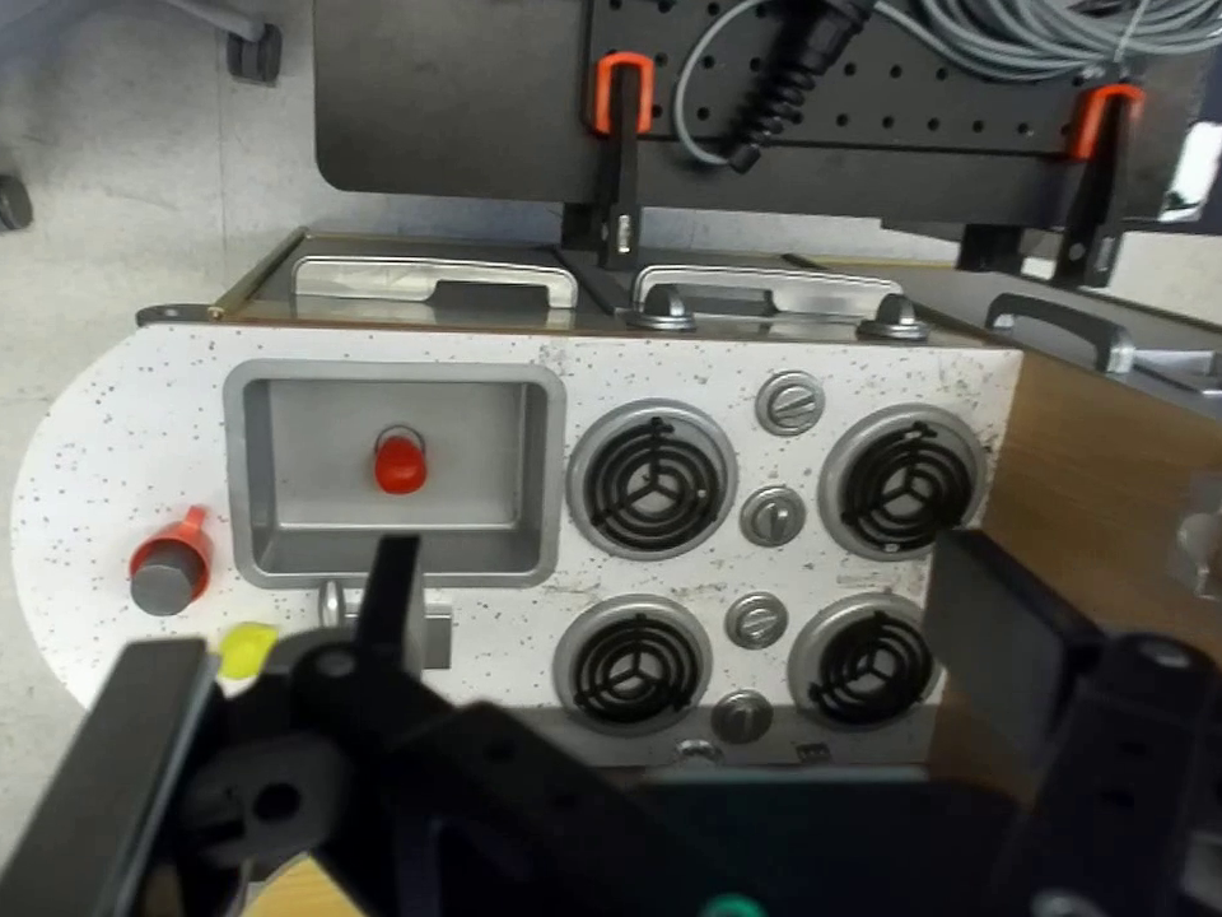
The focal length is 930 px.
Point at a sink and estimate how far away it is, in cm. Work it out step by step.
Pixel: (396, 369)
Opposite edges: (227, 473), (563, 473)
Size in the image = 563 − 227 = 336 px
True size ≈ 25.2 cm
Depth = focal length × true size ÷ size in the image = 930 × 25.2 ÷ 336 = 69.8 cm
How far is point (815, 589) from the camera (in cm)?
79.3
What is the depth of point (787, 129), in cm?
55.7
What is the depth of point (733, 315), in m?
0.78
